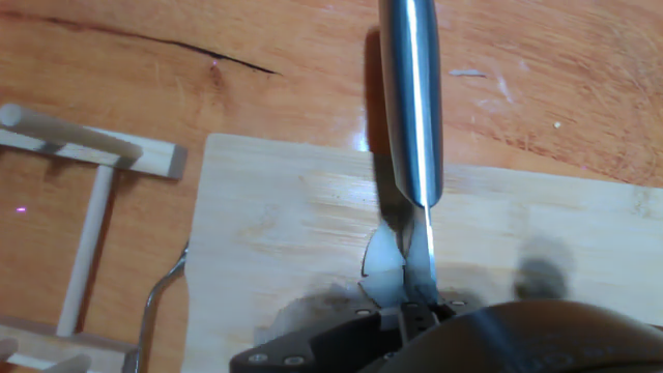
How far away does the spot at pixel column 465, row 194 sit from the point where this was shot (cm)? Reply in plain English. From where the picture was taken, the spot at pixel column 465, row 194 is about 29.3cm away.
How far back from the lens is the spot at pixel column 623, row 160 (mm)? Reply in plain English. From the lens, the spot at pixel column 623, row 160 is about 299mm away.
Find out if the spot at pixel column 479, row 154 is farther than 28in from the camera nope
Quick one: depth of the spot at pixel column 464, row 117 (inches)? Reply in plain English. The spot at pixel column 464, row 117 has a depth from the camera of 12.0in.
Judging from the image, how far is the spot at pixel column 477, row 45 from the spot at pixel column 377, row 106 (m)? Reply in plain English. A string stretched from the spot at pixel column 477, row 45 to the spot at pixel column 377, row 106 would measure 0.081m.
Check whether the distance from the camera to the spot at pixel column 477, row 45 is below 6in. nope
